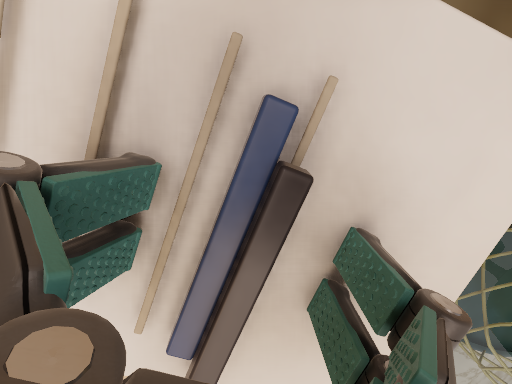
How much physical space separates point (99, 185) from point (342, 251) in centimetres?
10.3

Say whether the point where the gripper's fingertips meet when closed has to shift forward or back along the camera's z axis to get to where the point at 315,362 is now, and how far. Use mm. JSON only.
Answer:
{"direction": "forward", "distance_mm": 34}

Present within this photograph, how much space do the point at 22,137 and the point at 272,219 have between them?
10.4cm

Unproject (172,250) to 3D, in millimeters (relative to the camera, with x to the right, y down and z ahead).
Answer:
(-39, 27, 133)

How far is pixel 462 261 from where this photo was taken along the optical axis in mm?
144

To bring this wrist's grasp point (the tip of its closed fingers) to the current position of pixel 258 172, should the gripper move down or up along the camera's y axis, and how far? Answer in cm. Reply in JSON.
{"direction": "up", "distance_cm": 3.1}

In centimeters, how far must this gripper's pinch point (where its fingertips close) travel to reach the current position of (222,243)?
0.8

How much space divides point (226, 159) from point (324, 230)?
57mm

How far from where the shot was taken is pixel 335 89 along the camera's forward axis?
114mm

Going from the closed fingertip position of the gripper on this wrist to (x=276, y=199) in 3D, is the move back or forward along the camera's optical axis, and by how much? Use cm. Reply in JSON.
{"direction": "back", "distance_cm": 2.0}

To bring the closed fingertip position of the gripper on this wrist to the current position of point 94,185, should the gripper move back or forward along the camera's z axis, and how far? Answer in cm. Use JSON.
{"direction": "back", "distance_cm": 4.6}

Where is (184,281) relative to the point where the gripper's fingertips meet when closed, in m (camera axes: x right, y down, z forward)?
(-0.024, 0.020, 0.012)

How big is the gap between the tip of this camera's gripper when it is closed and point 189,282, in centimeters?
3.3

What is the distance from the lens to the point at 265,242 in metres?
0.112

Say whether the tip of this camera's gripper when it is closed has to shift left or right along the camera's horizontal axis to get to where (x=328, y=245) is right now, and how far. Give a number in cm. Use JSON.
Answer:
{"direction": "right", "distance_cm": 4.5}

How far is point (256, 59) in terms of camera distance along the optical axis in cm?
10.9

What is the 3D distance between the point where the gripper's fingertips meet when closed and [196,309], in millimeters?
35

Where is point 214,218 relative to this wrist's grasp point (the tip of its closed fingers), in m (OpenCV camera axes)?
(-0.008, -0.011, 0.003)

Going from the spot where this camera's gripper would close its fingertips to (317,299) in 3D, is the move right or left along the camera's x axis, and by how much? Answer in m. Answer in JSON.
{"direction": "right", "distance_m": 0.040}

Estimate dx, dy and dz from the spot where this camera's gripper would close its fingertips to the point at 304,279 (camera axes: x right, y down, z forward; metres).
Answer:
(0.035, 0.020, 0.016)
